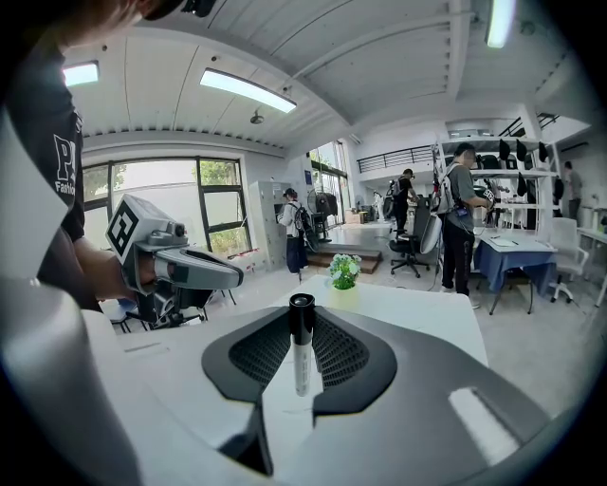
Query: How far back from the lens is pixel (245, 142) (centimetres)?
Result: 261.0 centimetres
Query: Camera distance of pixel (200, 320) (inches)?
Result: 56.3 inches
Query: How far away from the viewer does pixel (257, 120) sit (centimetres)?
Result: 158.5 centimetres
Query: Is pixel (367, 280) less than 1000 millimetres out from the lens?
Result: No
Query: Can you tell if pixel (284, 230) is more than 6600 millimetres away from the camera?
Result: No
